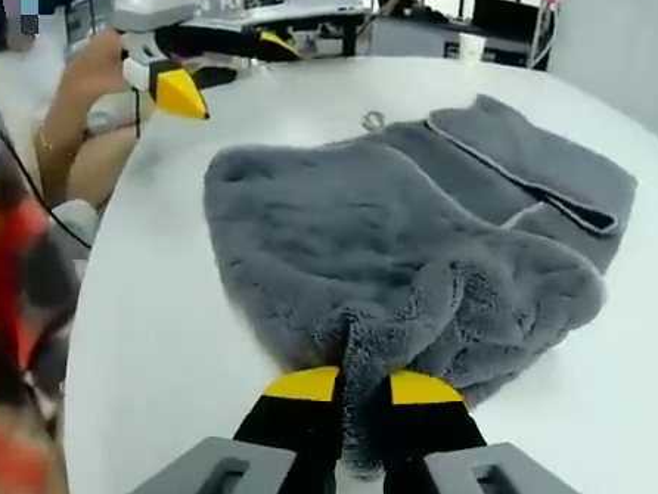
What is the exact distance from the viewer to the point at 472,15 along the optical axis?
2.65m

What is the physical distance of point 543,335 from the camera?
12.2cm

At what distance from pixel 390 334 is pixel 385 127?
0.913 ft

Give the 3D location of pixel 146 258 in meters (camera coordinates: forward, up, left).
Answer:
(0.199, -0.010, 0.132)

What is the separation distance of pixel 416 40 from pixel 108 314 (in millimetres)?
2519

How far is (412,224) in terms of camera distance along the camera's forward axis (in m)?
0.20

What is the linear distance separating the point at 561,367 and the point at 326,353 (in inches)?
5.22

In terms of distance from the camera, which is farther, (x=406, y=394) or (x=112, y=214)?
(x=112, y=214)

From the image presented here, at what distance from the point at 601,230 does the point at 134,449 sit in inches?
13.60

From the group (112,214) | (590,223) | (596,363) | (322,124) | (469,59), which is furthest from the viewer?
(469,59)

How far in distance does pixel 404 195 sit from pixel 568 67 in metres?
2.73

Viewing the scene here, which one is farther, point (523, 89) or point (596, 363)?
point (523, 89)

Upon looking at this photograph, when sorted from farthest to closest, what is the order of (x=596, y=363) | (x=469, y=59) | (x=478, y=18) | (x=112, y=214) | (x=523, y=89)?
(x=478, y=18)
(x=469, y=59)
(x=523, y=89)
(x=112, y=214)
(x=596, y=363)

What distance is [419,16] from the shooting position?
212.2 cm

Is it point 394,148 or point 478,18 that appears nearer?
point 394,148

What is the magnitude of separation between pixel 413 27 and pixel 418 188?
2417mm

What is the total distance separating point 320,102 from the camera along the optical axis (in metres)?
0.41

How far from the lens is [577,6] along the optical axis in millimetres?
1275

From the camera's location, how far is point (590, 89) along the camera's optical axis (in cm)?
157.3

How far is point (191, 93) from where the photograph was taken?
181 millimetres

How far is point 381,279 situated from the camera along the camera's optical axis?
0.17 metres

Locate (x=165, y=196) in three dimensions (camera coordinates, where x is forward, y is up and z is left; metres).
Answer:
(0.253, 0.043, 0.148)

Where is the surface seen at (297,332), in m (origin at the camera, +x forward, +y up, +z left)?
(0.144, -0.041, 0.015)
